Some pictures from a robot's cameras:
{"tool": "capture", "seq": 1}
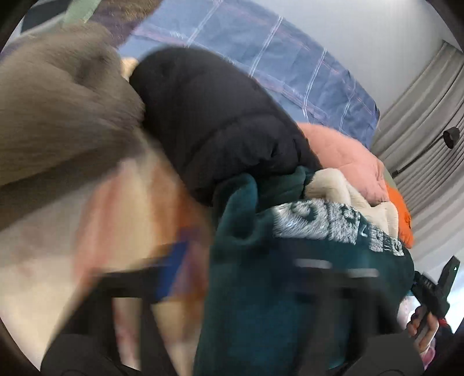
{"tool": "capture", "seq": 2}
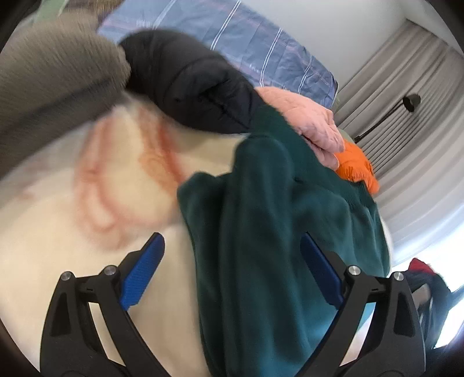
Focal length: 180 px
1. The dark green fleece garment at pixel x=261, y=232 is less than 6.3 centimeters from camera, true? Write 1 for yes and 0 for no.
0
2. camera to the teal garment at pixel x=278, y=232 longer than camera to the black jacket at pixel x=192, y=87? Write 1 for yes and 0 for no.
0
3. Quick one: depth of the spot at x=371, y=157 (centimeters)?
approximately 107.8 centimeters
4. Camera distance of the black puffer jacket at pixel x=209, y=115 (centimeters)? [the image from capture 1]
approximately 12.5 centimeters
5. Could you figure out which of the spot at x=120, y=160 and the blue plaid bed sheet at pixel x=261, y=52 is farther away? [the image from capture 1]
the blue plaid bed sheet at pixel x=261, y=52
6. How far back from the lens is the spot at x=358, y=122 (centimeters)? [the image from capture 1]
approximately 88.6 centimeters
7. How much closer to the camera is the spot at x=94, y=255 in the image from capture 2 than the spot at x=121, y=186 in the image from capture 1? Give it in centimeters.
5.7 centimeters
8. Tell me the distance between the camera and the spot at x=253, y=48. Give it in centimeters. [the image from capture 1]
approximately 62.3 centimeters
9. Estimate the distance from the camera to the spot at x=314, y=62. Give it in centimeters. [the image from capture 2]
approximately 91.3 centimeters
